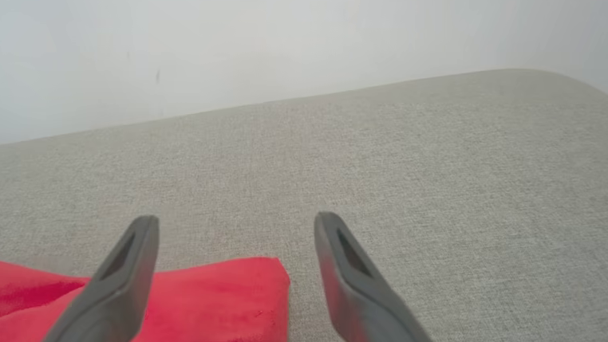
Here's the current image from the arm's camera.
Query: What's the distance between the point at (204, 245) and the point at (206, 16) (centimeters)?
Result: 38.8 cm
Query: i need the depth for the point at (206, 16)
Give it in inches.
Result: 20.8 in
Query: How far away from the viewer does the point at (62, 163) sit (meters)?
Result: 0.343 m
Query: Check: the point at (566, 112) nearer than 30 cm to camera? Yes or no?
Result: no
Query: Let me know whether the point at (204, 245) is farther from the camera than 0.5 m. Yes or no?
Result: no
